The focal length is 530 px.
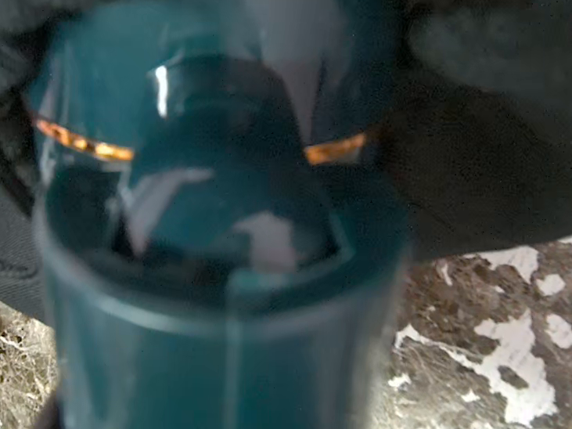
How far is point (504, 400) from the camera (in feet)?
0.752

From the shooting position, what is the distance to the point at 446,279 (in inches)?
9.48

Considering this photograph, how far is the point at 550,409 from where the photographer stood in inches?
8.85

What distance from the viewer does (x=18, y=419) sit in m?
0.287

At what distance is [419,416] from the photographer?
23.6 centimetres

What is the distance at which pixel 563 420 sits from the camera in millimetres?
223

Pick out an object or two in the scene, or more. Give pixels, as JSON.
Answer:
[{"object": "dark teal hair dryer", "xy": [217, 347]}]

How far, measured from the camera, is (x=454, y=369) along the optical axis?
0.235m
